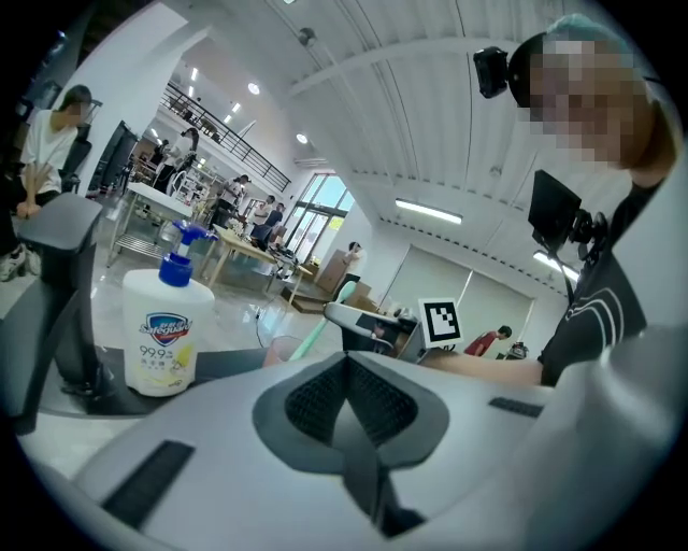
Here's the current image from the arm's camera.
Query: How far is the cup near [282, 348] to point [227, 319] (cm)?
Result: 159.1 cm
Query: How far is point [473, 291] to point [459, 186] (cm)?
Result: 241.5 cm
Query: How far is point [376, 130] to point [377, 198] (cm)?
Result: 173.2 cm
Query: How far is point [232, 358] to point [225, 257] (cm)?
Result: 151.6 cm
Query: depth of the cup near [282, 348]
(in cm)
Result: 20.0 cm
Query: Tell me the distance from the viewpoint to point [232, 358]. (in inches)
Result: 8.9 in
